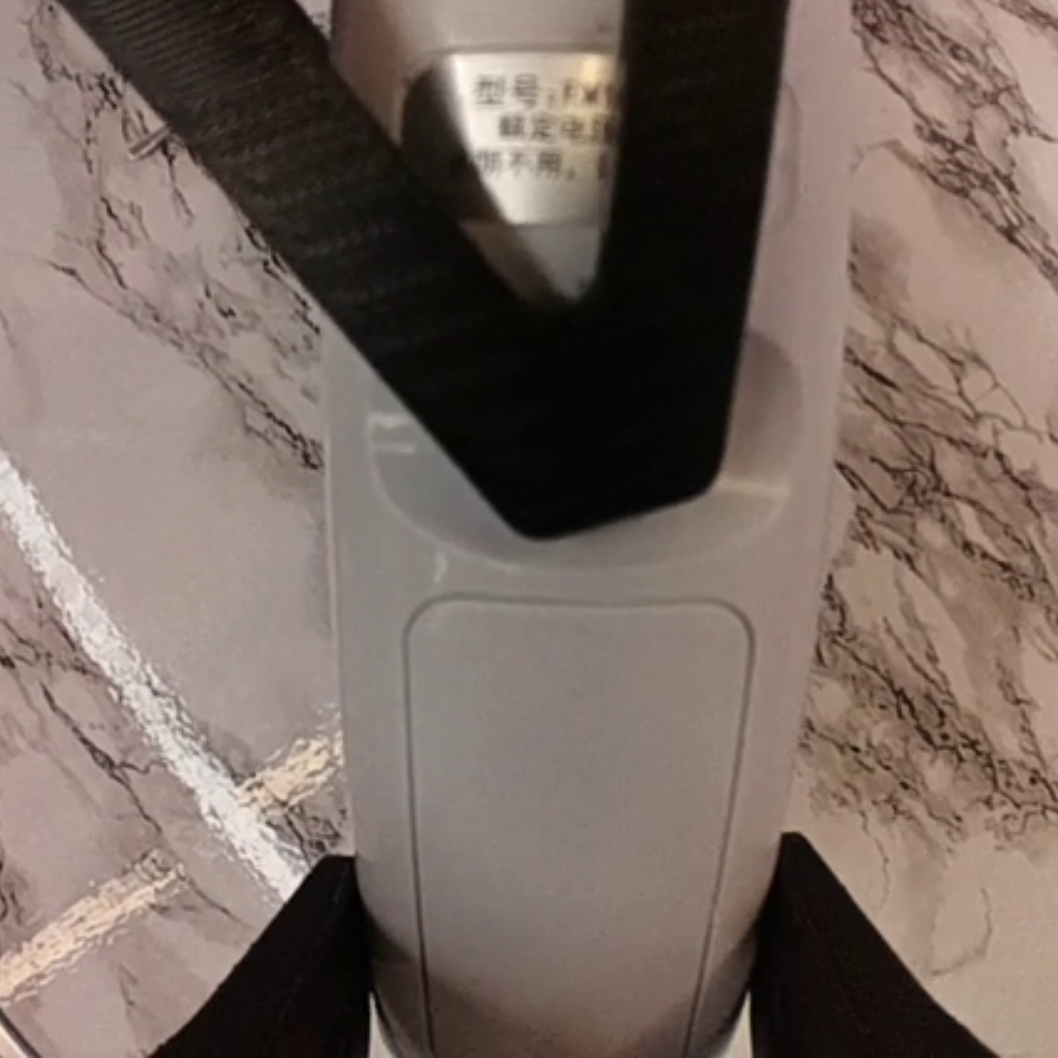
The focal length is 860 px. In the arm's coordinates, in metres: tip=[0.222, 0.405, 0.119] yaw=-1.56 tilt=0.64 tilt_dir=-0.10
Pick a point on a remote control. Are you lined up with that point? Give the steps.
Remote control: pixel (572, 736)
Going straight down, the gripper lands at: (558, 884)
Gap right in the picture ~ -0.002 m
Gap up in the picture ~ 0.023 m
Picture right, in the arm's axes = (cos(yaw), sin(yaw)) = (cos(-1.56), sin(-1.56)) = (0.011, -1.000)
Picture up, in the arm's axes = (-sin(yaw), cos(yaw)) = (1.000, 0.011)
Move = gap right * picture right + gap up * picture up = -0.002 * (0.011, -1.000) + 0.023 * (1.000, 0.011) = (0.023, 0.002) m
Goal = tip + move = (0.222, 0.405) + (0.023, 0.002) = (0.245, 0.407) m
Distance to move = sqrt(0.023**2 + 0.002**2) = 0.023 m
Lined up (within 0.02 m)? 0.023 >= 0.02, so no
